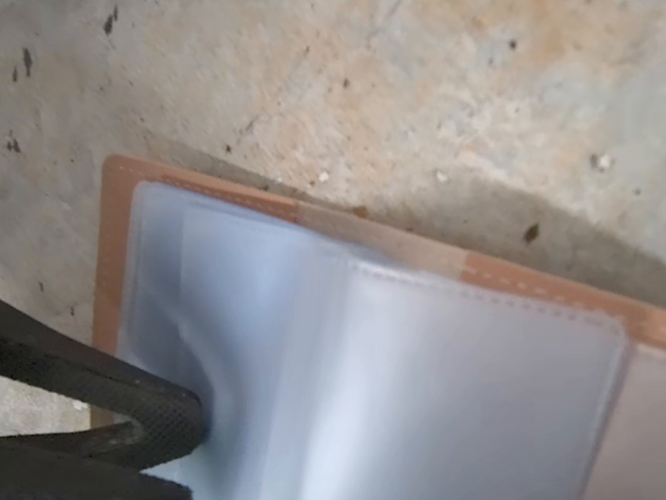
If I'm looking through this camera, how far away is the point at (112,483)? Answer: The camera is 10.0 cm from the point at (112,483).
Please tell me the depth of the point at (190,21) as seen from the camera. Answer: Maybe 15.2 cm.
What's the camera depth reading for the point at (505,179)? Answer: 9.8 cm or so.
I need to know: is the point at (556,27) over 4 cm from the camera? Answer: yes
What is the distance between the camera and the point at (650,113)? Answer: About 8.4 cm from the camera.
Estimate the distance that separates the point at (650,113) and the point at (190,21). Answer: Looks like 11.1 cm.
The point at (505,179) from the point at (556,27), distance? Answer: Around 2.3 cm, point to point.
